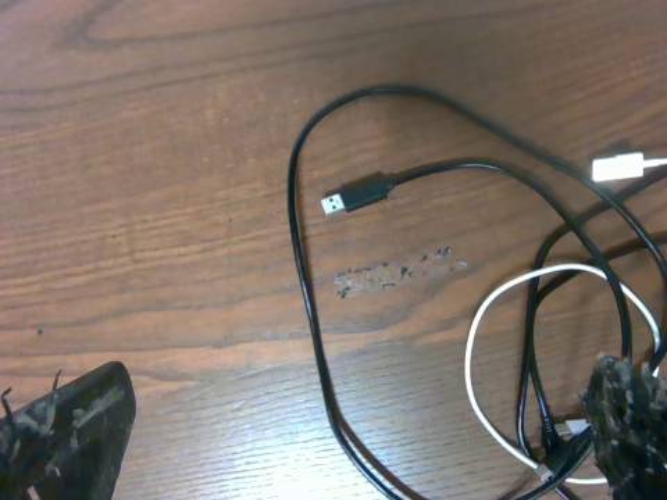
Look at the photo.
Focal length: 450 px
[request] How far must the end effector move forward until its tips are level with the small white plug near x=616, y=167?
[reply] 19.3 centimeters more.
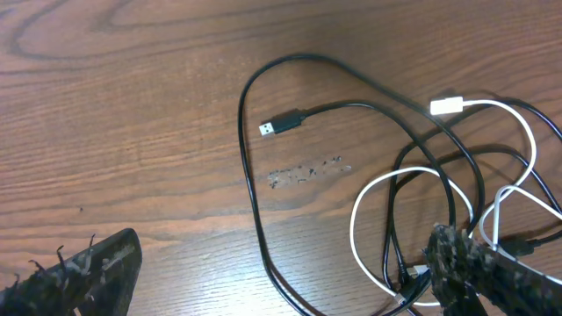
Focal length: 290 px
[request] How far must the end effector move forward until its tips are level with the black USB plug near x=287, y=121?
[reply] 19.9 centimeters more.
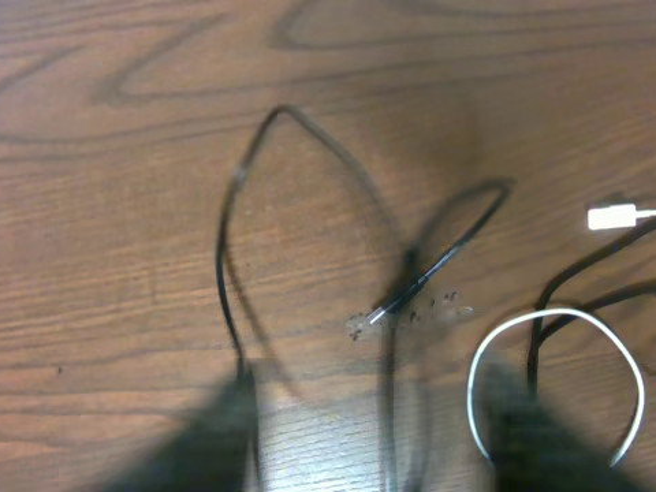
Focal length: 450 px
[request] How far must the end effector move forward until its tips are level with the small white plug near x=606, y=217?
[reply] 19.6 centimeters more.
